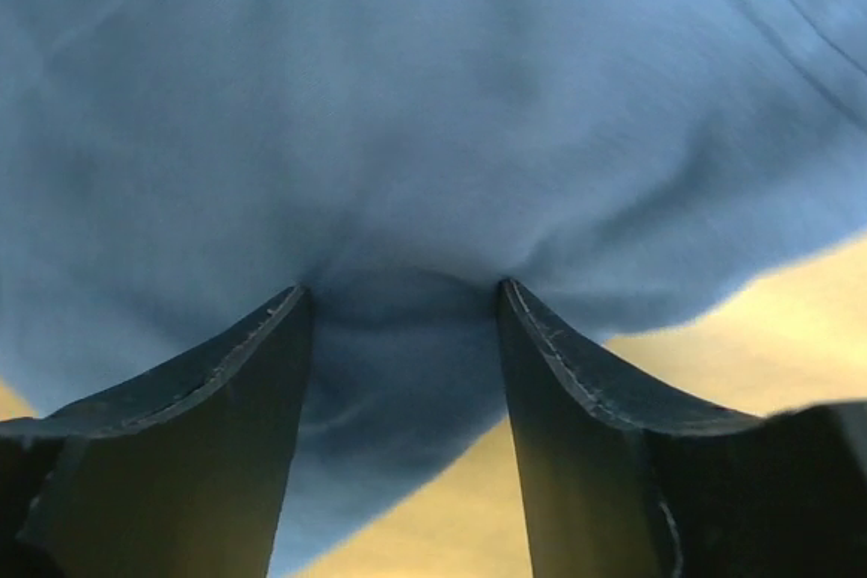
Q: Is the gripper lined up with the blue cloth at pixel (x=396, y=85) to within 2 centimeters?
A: no
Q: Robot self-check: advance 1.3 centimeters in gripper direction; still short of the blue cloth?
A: yes
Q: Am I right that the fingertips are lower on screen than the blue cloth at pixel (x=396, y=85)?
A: yes
